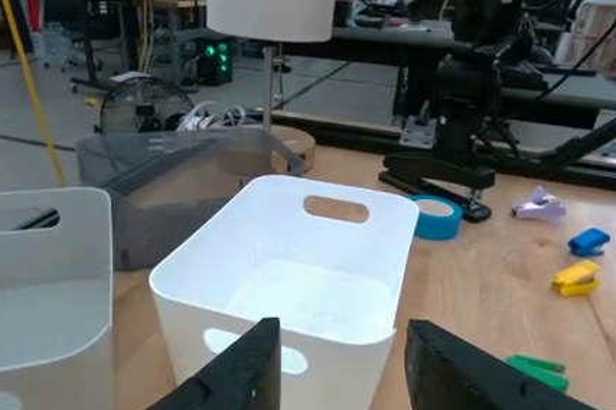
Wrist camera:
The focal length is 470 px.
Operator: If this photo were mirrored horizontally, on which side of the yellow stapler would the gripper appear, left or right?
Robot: Right.
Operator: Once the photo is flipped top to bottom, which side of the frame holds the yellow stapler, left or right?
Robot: Right.
